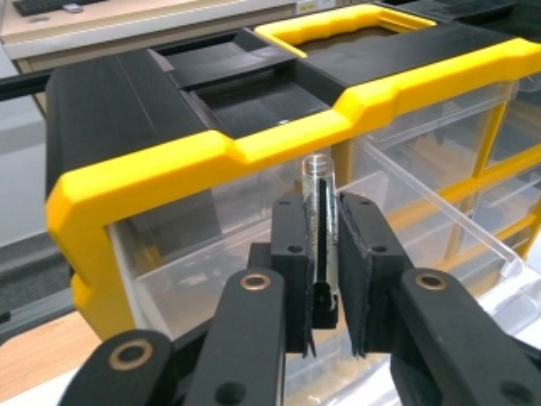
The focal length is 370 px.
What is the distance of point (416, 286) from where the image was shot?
0.227ft

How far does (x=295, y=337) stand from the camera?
0.264 ft

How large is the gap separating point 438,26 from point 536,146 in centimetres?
14.1

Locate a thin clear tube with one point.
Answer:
(316, 192)

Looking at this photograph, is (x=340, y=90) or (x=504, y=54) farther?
(x=504, y=54)

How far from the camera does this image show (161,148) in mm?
145

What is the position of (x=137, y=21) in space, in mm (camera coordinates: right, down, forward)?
(-400, -549, 1111)

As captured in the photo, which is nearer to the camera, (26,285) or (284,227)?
(284,227)

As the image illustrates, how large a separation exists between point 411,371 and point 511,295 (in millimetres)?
62

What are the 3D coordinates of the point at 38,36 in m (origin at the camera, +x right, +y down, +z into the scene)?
(-0.661, -0.475, 1.056)

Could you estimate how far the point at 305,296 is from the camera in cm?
8.0

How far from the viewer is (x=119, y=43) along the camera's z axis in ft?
3.715

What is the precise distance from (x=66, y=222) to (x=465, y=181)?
25.8 cm

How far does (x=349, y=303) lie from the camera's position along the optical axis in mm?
87

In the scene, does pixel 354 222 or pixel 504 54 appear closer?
pixel 354 222

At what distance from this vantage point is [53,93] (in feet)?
0.660

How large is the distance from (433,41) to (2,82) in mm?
948

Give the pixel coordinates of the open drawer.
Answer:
[448, 254]

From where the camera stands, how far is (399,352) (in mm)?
74
